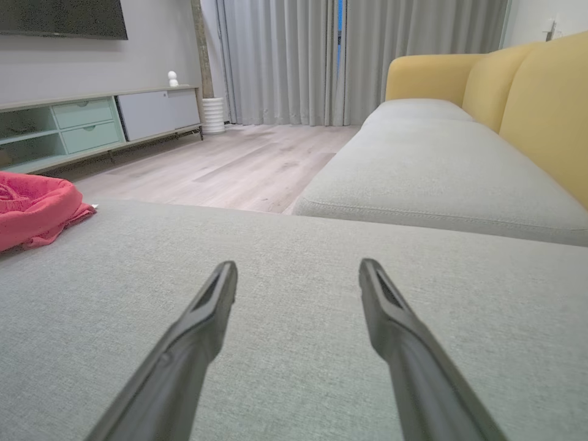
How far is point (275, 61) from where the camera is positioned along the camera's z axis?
357.7 centimetres

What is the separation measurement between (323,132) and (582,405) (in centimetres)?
319.0

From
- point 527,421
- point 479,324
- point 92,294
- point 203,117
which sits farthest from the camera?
point 203,117

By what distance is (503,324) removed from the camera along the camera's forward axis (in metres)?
0.225

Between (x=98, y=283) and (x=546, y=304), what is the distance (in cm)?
41.3

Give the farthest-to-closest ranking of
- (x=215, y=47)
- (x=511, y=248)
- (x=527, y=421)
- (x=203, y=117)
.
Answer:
1. (x=215, y=47)
2. (x=203, y=117)
3. (x=511, y=248)
4. (x=527, y=421)

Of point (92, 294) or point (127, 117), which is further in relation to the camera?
point (127, 117)

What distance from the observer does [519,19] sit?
2.317 meters

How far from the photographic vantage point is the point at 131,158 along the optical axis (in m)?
2.465

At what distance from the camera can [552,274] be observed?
0.290 meters

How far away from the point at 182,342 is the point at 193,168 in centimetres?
219.5

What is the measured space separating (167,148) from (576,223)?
9.438ft

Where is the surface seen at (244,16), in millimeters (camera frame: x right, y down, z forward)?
(-549, -2260, 3500)

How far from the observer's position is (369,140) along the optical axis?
969mm

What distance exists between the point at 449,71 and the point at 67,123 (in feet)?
8.623

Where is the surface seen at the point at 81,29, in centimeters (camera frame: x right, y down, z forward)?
(-145.4, -130.4, 209.7)

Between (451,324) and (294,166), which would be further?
(294,166)

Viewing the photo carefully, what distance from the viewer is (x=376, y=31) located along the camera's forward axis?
123.60 inches

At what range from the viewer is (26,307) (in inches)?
10.52

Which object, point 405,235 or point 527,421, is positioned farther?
point 405,235

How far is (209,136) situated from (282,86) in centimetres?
110.9

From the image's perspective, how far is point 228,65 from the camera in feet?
12.345

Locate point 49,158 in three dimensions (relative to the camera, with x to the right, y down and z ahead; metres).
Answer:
(-1.474, -0.373, 1.817)
